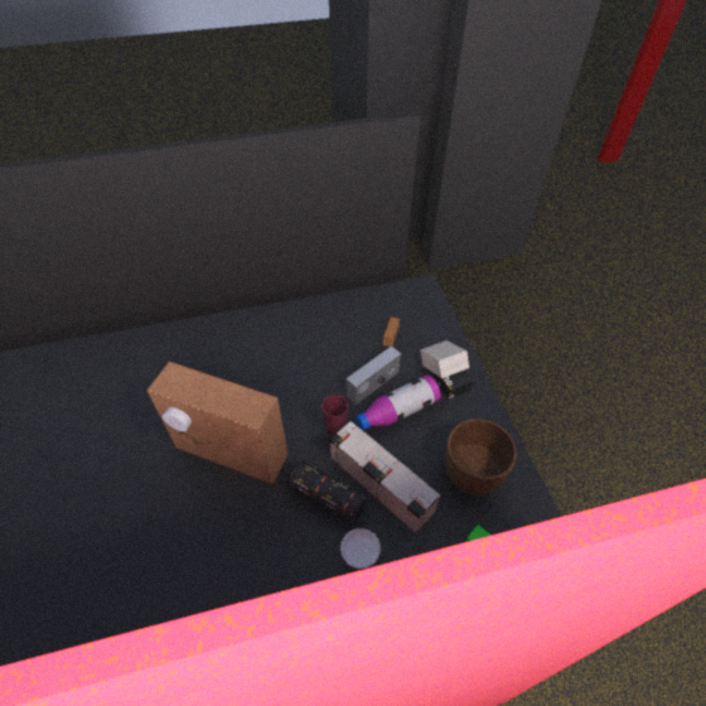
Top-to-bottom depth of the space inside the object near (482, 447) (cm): 7.1 centimetres
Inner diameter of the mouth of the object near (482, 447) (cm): 10.9 centimetres
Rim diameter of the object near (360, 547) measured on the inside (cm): 5.9 centimetres
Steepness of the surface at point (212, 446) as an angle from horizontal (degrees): 89°
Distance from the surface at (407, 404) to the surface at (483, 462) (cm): 17.2 centimetres
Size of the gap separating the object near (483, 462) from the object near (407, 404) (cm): 8.8 centimetres
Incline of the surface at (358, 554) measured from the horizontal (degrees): 0°
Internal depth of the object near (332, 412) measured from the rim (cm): 6.8 centimetres
